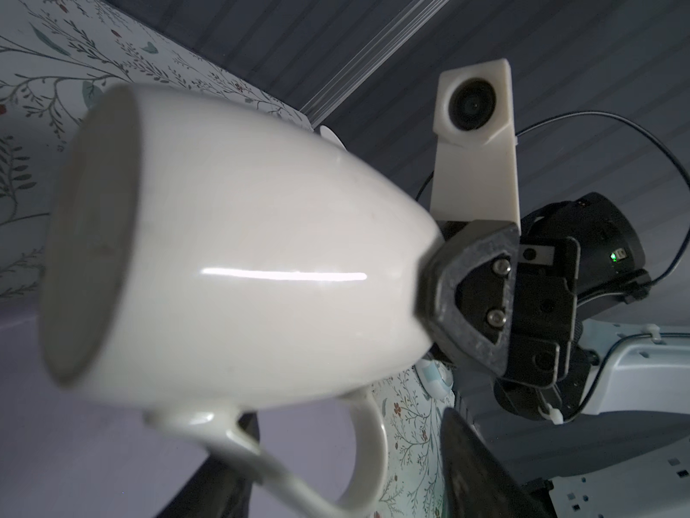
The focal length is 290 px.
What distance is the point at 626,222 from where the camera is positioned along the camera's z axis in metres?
0.18

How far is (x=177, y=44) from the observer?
39.8cm

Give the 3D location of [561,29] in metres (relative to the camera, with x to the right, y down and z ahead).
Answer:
(0.396, -0.392, 0.525)

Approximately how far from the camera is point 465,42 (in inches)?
23.25

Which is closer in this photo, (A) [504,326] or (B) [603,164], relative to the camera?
(A) [504,326]

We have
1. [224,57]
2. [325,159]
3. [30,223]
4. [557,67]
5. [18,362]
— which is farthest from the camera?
[557,67]

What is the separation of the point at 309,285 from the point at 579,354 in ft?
0.83

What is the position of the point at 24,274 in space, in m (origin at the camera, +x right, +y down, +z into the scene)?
(-0.184, 0.008, 0.169)

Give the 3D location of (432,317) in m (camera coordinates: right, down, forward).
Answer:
(0.025, 0.015, 0.082)

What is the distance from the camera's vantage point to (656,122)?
48.9 centimetres

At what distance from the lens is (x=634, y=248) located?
176 millimetres

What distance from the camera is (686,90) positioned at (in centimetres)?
46.9

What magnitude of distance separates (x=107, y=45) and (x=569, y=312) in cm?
44.4

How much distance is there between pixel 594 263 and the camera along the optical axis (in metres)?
0.18

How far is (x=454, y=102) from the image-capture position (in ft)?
0.48

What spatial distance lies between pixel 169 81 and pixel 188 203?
406 mm

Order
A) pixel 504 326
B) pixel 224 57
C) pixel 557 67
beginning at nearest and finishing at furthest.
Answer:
1. pixel 504 326
2. pixel 224 57
3. pixel 557 67

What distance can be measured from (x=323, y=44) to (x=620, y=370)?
2.132ft

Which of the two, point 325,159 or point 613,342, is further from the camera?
point 613,342

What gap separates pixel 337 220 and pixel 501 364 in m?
0.10

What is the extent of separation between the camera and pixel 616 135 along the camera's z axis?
0.51 meters

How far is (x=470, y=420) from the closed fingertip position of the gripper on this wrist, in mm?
709

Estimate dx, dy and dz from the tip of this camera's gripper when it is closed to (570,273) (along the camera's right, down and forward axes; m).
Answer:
(0.106, -0.045, 0.042)

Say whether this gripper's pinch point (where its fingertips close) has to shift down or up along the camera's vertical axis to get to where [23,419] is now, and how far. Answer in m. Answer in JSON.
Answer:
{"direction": "down", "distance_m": 0.022}

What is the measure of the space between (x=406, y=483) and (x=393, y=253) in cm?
40.3

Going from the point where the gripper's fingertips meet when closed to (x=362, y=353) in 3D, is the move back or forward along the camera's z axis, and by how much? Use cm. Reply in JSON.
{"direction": "back", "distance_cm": 2.4}

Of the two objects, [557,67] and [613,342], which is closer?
[613,342]
